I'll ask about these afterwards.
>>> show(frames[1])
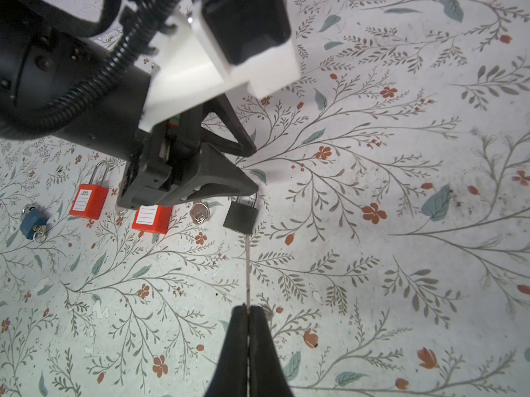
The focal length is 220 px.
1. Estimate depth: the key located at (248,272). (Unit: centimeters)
22.4 cm
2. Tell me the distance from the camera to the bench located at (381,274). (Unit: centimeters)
19.6 cm
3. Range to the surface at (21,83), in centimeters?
9.2 cm
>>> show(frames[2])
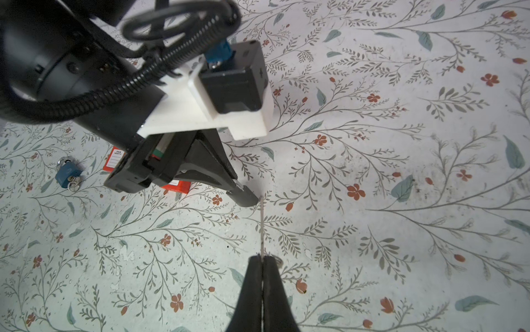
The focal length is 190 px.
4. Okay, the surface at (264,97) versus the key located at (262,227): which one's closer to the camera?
the surface at (264,97)
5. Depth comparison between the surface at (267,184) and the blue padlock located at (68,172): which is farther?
the blue padlock located at (68,172)
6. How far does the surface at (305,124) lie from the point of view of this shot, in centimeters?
26.8 cm
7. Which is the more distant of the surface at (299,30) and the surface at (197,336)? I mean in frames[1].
the surface at (299,30)
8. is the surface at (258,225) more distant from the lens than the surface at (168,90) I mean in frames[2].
yes
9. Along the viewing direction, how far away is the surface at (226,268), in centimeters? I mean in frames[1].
23.3 cm
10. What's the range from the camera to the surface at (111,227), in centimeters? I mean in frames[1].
29.8 cm
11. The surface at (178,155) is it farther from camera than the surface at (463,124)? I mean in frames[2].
no
